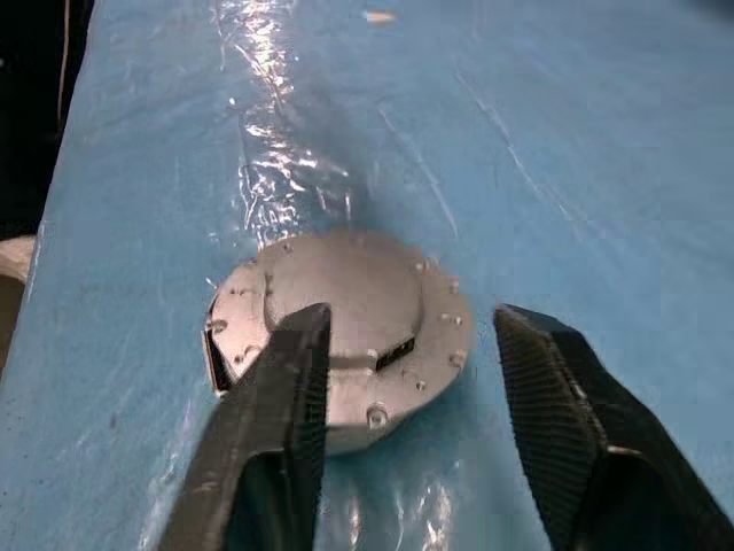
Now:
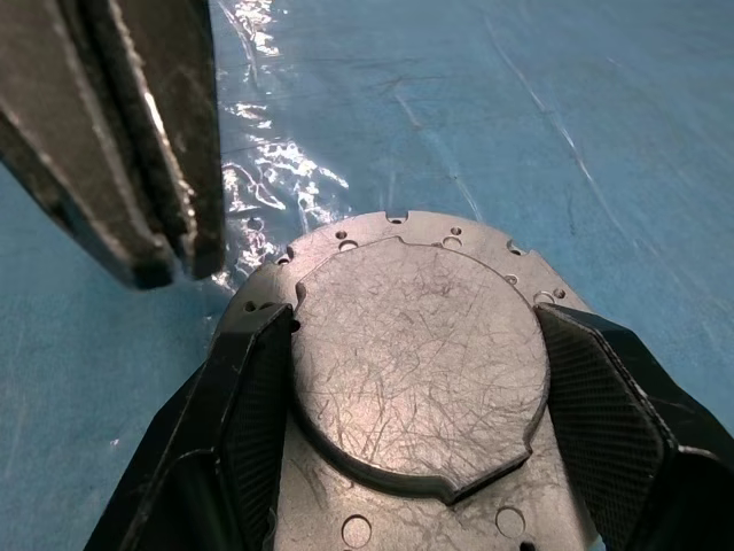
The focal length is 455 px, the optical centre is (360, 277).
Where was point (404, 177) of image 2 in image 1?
[385, 165]
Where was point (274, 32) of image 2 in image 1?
[290, 75]
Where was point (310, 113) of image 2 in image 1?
[319, 129]
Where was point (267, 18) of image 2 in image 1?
[283, 65]
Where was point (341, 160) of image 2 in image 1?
[342, 158]
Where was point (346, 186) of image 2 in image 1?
[346, 174]
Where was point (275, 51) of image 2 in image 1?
[292, 88]
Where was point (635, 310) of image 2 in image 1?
[535, 232]
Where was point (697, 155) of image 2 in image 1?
[595, 131]
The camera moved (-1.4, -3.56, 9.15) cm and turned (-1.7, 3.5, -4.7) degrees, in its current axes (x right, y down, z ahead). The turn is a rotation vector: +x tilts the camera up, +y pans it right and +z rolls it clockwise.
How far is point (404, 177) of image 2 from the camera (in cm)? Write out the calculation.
Match in image 1: (385, 165)
Lens distortion: small
Corrected for the turn = (385, 165) rotated by (1.7, -3.5, 4.7) degrees = (367, 152)
Shift in x = 367 − 404 = -37 px
Pixels from centre = 367 − 360 = 7 px
Depth = (focal length × move right − pixels from centre × move ahead) / shift = (455 × (-1.4) − 7 × 9.15) / (-37) = (-637 − 64.05) / (-37) = -701.05 / (-37) = 18.9 cm
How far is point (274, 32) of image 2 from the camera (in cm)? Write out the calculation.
Match in image 1: (290, 75)
Lens distortion: small
Corrected for the turn = (290, 75) rotated by (1.7, -3.5, 4.7) degrees = (278, 50)
Shift in y = 50 − 32 = 18 px
Pixels from centre = 50 − 277 = -227 px
Depth = (focal length × move down − pixels from centre × move ahead) / shift = (455 × (-3.56) − (-227) × 9.15) / 18 = (-1619.8 − (-2077.05)) / 18 = 457.25 / 18 = 25.4 cm
